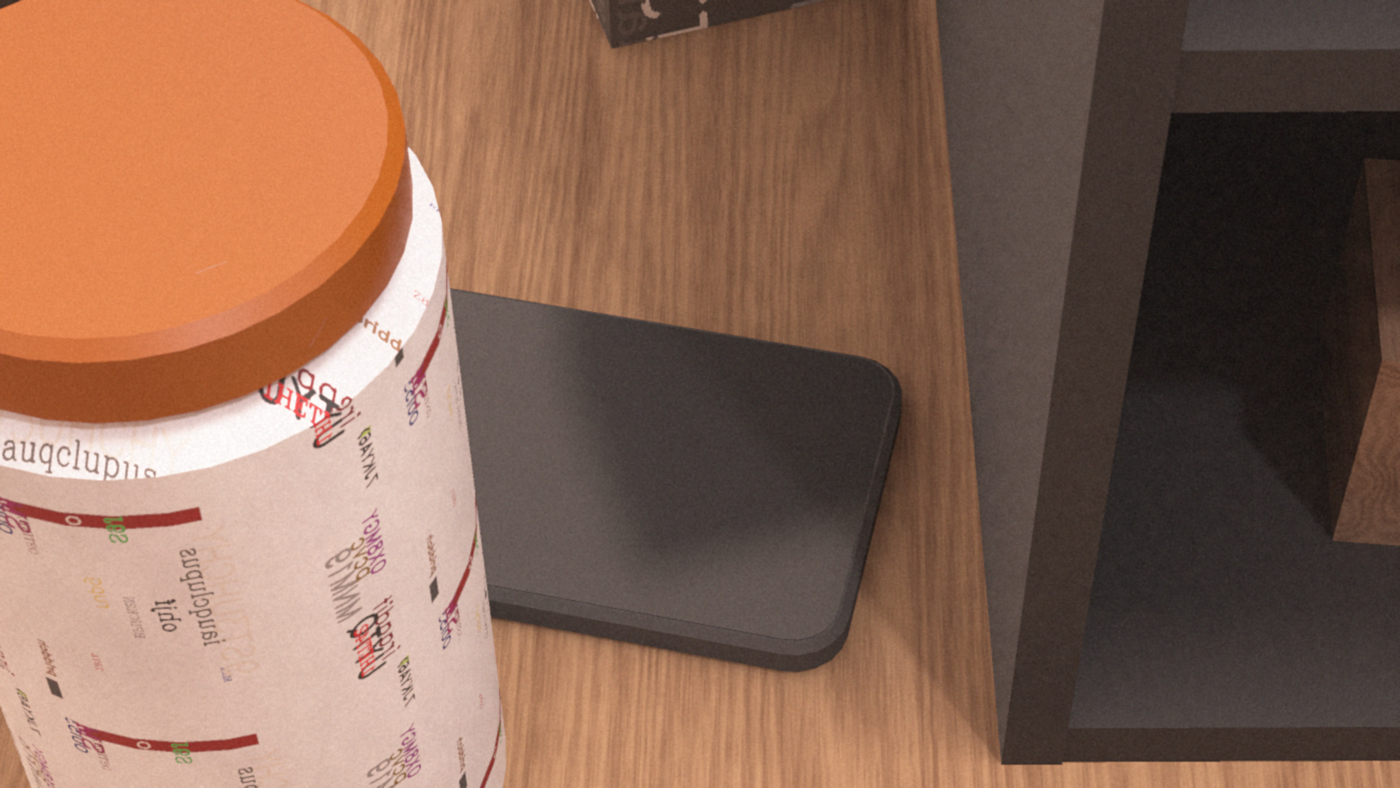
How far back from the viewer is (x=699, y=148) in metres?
0.539

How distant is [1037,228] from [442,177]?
18.4 centimetres

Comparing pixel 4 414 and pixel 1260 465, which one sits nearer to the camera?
pixel 4 414

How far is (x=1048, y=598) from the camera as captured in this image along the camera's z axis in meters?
0.404

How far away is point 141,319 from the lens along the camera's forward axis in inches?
12.09

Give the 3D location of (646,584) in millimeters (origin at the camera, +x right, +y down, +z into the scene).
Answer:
(-9, 33, 455)

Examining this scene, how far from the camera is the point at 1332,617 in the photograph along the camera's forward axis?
1.463 ft

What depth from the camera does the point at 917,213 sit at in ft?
1.725

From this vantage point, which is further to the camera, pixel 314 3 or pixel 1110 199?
pixel 314 3

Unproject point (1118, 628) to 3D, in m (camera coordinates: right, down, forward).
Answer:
(0.071, 0.040, 0.445)

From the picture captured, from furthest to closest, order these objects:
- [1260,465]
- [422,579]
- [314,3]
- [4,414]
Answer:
[314,3], [1260,465], [422,579], [4,414]

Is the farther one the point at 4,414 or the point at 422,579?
the point at 422,579

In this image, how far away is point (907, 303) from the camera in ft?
1.672

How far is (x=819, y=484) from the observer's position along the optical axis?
1.540 feet

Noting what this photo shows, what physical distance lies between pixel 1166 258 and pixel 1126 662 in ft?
0.316

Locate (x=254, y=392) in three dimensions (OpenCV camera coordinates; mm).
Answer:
(-55, 0, 320)

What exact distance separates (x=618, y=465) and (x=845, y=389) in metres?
0.045

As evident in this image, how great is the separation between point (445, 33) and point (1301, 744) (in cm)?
24.4

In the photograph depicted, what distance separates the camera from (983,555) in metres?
0.468

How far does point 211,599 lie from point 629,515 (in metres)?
0.138

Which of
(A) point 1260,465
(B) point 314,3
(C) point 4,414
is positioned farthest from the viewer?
(B) point 314,3

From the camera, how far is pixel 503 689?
1.479 feet

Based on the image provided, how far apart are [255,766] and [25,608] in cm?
4.2
